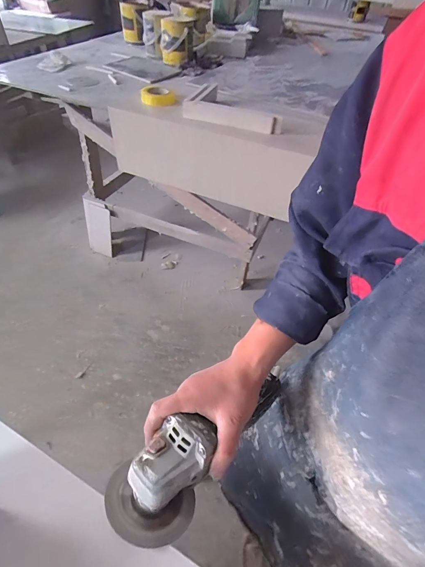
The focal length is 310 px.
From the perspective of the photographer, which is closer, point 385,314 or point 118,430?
point 385,314

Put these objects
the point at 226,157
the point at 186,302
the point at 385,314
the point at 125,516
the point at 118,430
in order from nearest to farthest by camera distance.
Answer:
1. the point at 385,314
2. the point at 125,516
3. the point at 226,157
4. the point at 118,430
5. the point at 186,302

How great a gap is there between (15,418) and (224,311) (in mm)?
1012

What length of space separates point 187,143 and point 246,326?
3.019 feet

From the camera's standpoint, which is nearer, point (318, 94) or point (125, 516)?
point (125, 516)

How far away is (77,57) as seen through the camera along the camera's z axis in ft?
5.081

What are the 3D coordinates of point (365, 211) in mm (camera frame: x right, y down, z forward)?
(134, -63, 272)

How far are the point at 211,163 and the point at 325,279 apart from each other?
0.824m

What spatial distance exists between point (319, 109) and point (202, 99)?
0.456 m

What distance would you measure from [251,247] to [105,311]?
81.1 cm

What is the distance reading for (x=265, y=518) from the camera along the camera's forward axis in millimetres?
710

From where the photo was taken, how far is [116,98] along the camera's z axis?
1.220 meters

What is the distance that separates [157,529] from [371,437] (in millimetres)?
228

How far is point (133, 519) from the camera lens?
32.3cm

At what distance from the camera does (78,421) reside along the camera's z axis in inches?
47.08

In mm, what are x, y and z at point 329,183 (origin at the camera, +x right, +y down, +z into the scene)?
(125, -107, 332)

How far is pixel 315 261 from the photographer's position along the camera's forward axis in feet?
1.277

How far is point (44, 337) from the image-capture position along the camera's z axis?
1.471 m

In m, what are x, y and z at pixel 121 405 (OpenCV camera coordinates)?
(-0.369, 0.497, 1.259)

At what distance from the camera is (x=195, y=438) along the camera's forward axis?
32.7 cm

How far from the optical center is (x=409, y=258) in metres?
0.232

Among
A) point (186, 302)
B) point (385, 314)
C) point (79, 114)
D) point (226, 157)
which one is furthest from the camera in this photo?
point (186, 302)
